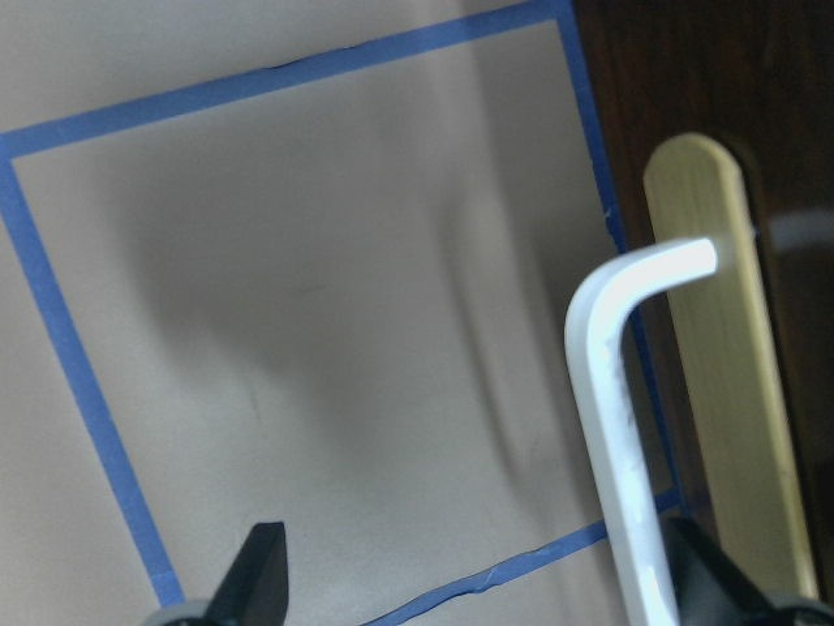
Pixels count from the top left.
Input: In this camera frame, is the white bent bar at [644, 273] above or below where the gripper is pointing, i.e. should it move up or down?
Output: up
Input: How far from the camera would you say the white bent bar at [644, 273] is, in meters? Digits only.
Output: 0.157
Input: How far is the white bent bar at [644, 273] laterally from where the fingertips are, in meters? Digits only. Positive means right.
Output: +0.046
